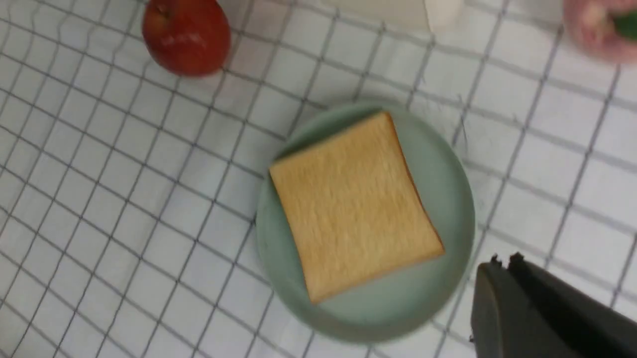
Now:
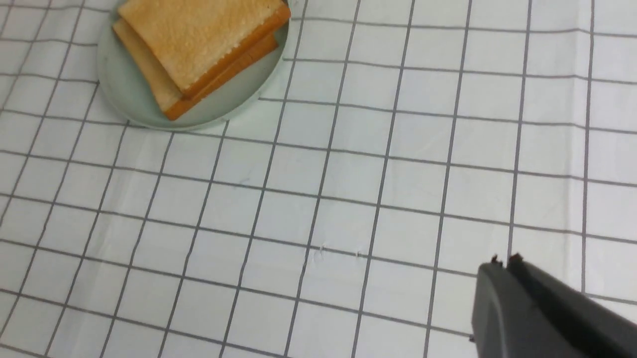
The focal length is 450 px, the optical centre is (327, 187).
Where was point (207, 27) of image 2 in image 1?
[377, 234]
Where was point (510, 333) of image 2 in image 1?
on the gripper
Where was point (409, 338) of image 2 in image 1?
out of view
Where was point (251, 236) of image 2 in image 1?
out of view
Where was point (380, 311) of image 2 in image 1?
out of view
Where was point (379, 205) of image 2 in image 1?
out of view
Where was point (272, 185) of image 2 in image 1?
out of view
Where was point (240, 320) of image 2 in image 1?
out of view
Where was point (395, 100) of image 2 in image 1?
out of view
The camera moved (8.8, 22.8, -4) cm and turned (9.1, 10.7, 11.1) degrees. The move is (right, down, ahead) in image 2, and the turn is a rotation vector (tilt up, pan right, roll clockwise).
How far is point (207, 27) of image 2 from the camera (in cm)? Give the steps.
Same point in image 1: (377, 234)
Lens distortion: small
With the camera's turn undone = (377, 234) rotated by (-9.1, -10.7, -11.1) degrees = (309, 305)
Parallax in y = 305 − 27 = 278 px
Pixels from centre = 305 − 187 = 118 px
Depth = (focal length × move down − pixels from centre × move ahead) ÷ parallax = (450 × 22.8 − 118 × (-4)) ÷ 278 = (10260 − (-472)) ÷ 278 = 10732 ÷ 278 = 38.6 cm
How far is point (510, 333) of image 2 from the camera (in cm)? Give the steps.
Same point in image 1: it moves with the camera, so can't triangulate
Depth by eye ≈ 8.3 cm
